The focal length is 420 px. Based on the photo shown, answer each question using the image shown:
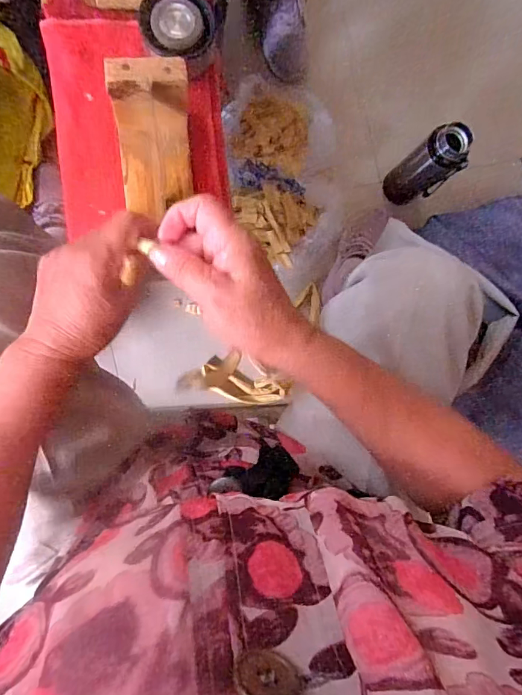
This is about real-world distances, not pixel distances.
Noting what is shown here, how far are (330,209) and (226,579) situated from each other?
27.92 inches

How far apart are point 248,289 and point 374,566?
174 millimetres

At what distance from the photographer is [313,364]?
11.44 inches

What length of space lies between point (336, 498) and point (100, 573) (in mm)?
143

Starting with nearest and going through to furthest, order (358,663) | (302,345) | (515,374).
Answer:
1. (358,663)
2. (302,345)
3. (515,374)

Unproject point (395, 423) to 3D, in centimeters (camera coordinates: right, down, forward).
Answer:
(9.7, 5.4, 30.5)

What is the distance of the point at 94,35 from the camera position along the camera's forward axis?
366 mm

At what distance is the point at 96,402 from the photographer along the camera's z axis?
16.68 inches

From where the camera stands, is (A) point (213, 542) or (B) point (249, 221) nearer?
(A) point (213, 542)

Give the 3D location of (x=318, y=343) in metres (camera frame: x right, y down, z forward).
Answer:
(0.039, -0.003, 0.291)

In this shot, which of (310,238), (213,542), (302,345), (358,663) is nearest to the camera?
(358,663)

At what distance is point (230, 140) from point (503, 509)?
70.6 cm

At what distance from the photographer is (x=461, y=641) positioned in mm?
198

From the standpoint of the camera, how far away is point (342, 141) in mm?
948

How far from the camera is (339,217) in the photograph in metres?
0.804

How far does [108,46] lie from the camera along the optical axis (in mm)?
372

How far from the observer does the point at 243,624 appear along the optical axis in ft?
0.676

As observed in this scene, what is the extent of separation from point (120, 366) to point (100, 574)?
612 mm

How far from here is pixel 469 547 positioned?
260mm

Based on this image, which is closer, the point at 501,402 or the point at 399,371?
the point at 399,371

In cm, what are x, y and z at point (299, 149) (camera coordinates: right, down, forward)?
(7.3, -38.1, 81.4)

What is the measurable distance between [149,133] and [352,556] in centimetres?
36.3

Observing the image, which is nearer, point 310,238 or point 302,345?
point 302,345
